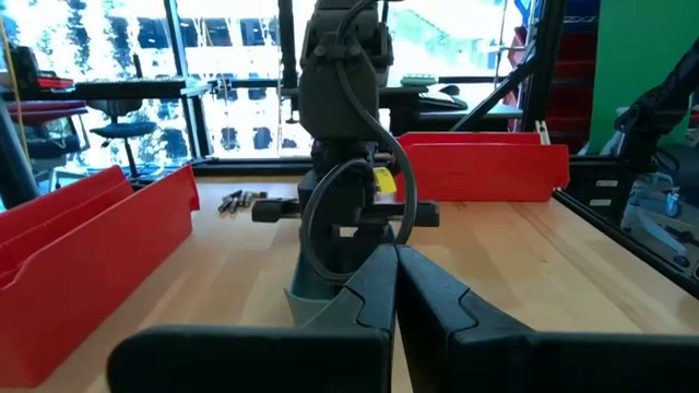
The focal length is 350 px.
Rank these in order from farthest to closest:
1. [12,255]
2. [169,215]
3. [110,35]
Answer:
1. [110,35]
2. [169,215]
3. [12,255]

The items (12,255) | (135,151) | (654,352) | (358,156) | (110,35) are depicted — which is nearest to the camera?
(654,352)

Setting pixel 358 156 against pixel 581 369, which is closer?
pixel 581 369

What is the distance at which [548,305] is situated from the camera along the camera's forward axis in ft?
1.219

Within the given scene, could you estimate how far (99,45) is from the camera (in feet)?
9.660

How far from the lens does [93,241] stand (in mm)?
321

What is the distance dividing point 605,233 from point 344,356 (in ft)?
2.040

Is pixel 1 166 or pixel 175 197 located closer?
pixel 175 197

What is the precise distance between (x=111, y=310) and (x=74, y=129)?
3.630 m

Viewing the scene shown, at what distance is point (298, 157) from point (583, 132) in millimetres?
1966

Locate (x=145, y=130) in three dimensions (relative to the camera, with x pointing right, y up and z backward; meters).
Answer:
(-1.826, 0.615, -3.098)

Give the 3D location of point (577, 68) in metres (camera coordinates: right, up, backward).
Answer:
(1.293, 0.761, -2.019)

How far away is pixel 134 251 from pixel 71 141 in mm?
3623

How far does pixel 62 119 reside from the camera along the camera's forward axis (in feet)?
10.055

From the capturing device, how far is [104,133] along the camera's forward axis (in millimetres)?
3004

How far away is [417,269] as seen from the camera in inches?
3.37

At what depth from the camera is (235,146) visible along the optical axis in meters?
3.294

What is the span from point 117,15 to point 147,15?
24.5 cm

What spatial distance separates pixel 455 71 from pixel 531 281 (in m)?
3.139

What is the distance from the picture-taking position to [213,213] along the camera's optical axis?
0.609 m

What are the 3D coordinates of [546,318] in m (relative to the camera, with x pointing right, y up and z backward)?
(0.195, -0.119, -0.354)

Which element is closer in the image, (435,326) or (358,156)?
(435,326)

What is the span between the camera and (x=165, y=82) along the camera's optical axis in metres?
1.930
